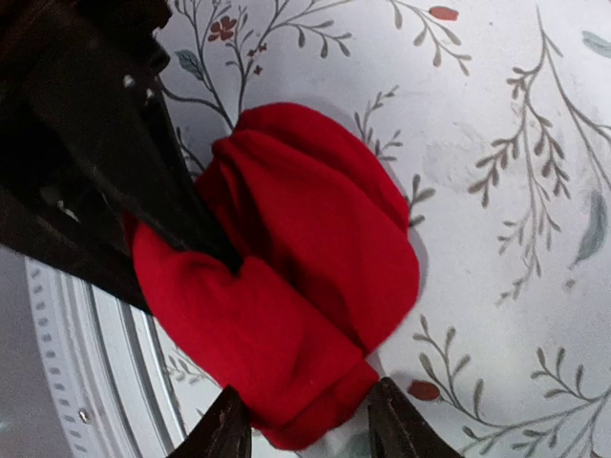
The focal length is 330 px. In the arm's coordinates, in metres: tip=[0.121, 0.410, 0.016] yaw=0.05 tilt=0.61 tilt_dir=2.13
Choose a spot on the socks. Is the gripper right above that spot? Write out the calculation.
Socks: at (305, 277)
Spot straight below the gripper: (311, 393)
Gap right in the picture ≈ 0.001 m
Gap up in the picture ≈ 0.038 m
Picture right, in the arm's axes = (cos(yaw), sin(yaw)) = (cos(0.05), sin(0.05)) = (0.999, 0.050)
Picture up, in the arm's axes = (-sin(yaw), cos(yaw)) = (-0.050, 0.999)
Move = gap right · picture right + gap up · picture up = 0.001 · (0.999, 0.050) + 0.038 · (-0.050, 0.999) = (-0.001, 0.038) m
Goal = tip + move = (0.121, 0.410) + (-0.001, 0.038) = (0.120, 0.448) m
Length of the move = √((-0.001)² + 0.038²) = 0.038 m
Lined up (within 0.02 m)? 0.038 ≥ 0.02, so no
